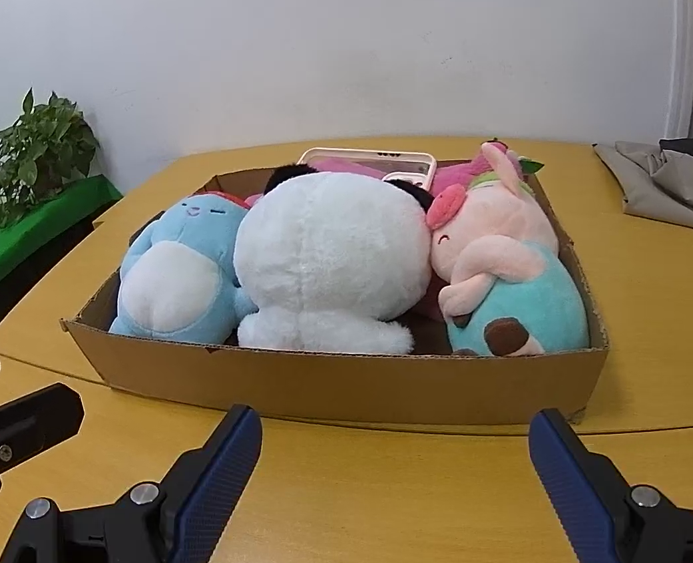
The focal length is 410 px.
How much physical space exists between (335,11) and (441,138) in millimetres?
397

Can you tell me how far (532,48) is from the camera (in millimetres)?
738

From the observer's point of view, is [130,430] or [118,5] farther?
[118,5]

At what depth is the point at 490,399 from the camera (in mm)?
260

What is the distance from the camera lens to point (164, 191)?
85.2cm

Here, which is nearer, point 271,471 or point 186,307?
point 271,471

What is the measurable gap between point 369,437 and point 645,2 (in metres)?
1.044

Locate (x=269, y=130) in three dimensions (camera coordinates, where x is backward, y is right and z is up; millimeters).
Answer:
(-1002, -206, 389)

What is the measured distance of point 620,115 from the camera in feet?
2.504

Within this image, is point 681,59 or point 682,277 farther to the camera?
point 681,59

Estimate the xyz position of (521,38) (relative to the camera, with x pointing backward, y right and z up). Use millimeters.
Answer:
(-732, 369, 548)

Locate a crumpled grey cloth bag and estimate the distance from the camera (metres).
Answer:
(685, 187), 0.492 metres

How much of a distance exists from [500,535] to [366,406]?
0.431 feet

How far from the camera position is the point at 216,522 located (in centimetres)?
8.4

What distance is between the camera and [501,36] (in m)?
0.743

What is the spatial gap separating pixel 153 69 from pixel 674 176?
1.242 m

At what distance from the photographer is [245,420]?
0.360ft

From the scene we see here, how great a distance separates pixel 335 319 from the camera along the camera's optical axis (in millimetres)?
290
